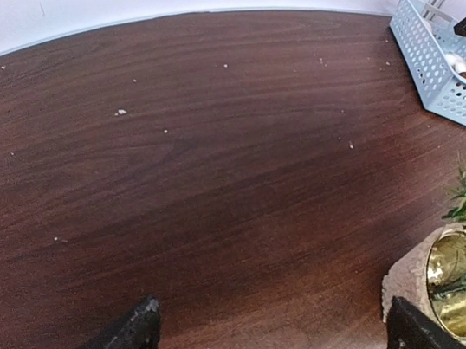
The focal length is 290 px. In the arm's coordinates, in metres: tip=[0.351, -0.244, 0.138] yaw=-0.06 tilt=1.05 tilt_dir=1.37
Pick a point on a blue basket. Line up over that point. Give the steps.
Blue basket: pixel (448, 95)
Going straight down, the gripper lands at: (234, 330)
Error right in the image ≈ 0.279 m
Error up in the image ≈ 0.287 m
Image right, in the arm's axes = (cos(yaw), sin(yaw)) = (cos(-0.06), sin(-0.06)) = (0.998, -0.060)
Image up, in the arm's axes = (-sin(yaw), cos(yaw)) = (0.060, 0.998)
Move = error right × image right + error up × image up = 0.279 × (0.998, -0.060) + 0.287 × (0.060, 0.998) = (0.296, 0.270) m
Goal = tip + move = (0.351, -0.244) + (0.296, 0.270) = (0.647, 0.026) m
Length of the move = √(0.296² + 0.270²) = 0.401 m
Lined up before the move (within 0.02 m)? 0.401 ≥ 0.02, so no
